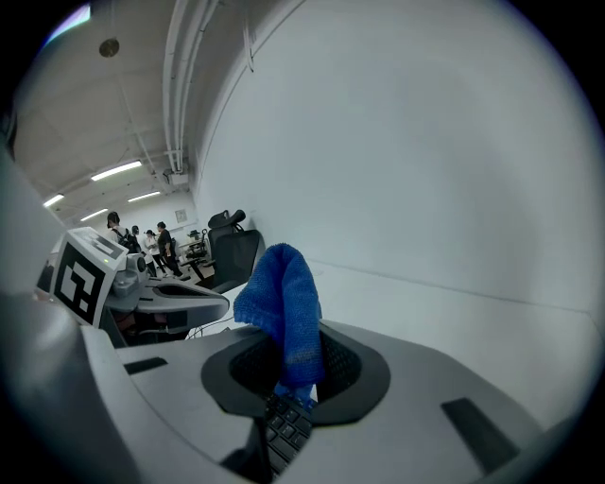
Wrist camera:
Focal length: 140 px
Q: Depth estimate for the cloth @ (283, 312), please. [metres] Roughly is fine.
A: 0.09
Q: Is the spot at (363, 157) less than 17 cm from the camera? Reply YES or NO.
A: NO
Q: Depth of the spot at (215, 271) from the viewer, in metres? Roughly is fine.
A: 1.12
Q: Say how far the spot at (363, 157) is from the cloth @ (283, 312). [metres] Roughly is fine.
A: 0.45
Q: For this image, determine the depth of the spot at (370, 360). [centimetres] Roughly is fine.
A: 5
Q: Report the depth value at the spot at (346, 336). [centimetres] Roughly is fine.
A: 7
